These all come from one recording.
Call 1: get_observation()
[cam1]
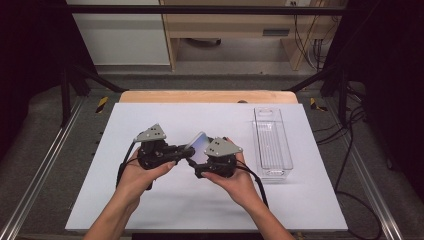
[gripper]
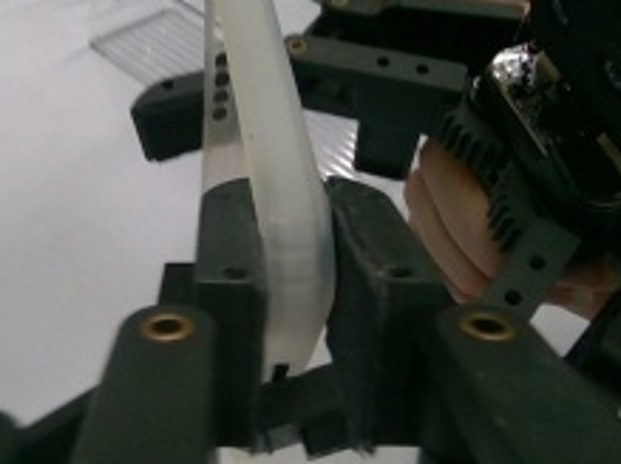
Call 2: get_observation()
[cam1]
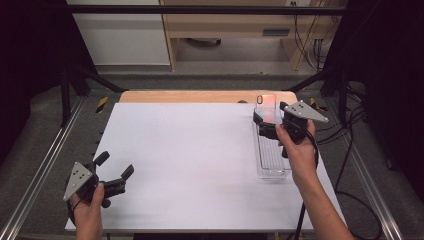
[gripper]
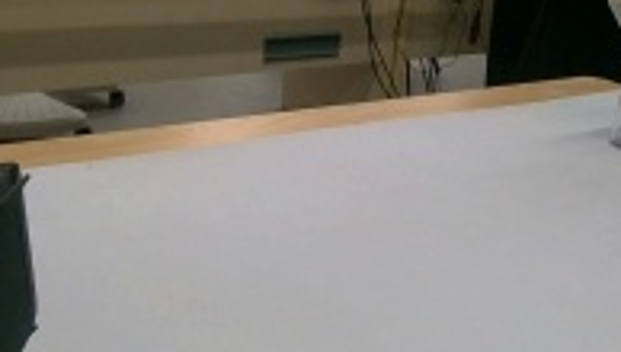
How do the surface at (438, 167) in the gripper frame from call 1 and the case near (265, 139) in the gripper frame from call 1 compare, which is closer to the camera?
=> The case near (265, 139) in the gripper frame from call 1 is closer to the camera.
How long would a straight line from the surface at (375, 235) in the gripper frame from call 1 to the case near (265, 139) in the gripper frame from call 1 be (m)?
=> Estimated: 0.030 m.
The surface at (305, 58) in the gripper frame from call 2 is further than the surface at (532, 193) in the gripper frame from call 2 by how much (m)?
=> 1.265 m more distance.
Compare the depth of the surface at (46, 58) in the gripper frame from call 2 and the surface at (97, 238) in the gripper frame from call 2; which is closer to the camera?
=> The surface at (97, 238) in the gripper frame from call 2 sits closer.
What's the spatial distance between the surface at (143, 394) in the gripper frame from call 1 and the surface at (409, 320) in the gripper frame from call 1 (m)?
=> Approximately 0.034 m.
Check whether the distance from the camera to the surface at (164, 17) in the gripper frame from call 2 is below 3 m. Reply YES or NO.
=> YES
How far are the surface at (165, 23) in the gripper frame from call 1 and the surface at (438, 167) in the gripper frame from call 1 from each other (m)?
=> Roughly 0.307 m in a straight line.
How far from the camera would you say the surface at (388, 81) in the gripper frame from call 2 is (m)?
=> Maybe 1.850 m.
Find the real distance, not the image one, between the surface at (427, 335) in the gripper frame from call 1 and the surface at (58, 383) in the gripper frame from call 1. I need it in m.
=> Close to 0.225 m.
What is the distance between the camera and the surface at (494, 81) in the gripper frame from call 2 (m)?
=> The surface at (494, 81) in the gripper frame from call 2 sits about 1.669 m away.
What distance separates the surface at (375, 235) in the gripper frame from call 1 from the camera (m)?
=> 0.089 m.
